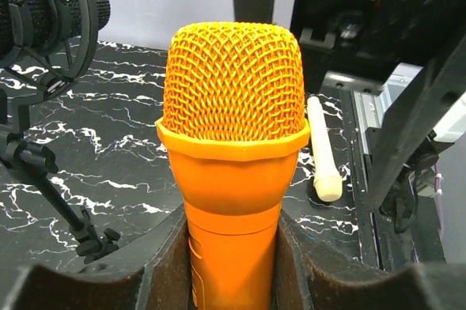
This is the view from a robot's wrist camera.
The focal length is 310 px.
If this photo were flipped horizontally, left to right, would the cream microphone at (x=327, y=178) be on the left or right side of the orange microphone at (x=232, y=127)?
left
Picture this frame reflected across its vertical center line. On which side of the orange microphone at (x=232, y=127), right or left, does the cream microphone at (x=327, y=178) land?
left
